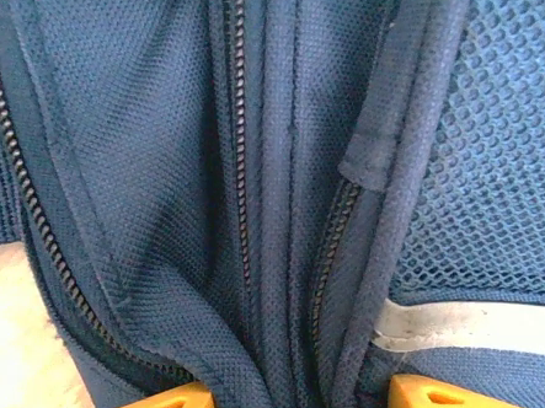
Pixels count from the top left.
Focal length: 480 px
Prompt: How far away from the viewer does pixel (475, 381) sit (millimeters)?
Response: The camera is 89 mm from pixel (475, 381).

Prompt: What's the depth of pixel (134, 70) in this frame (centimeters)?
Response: Somewhere near 9.8 cm.

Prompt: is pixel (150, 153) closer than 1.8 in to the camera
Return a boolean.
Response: false

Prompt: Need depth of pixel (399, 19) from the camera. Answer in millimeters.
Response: That's 79 mm.

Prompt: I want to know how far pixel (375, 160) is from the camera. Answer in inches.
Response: The depth is 3.2 in.

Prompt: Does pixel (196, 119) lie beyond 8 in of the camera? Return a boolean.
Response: false

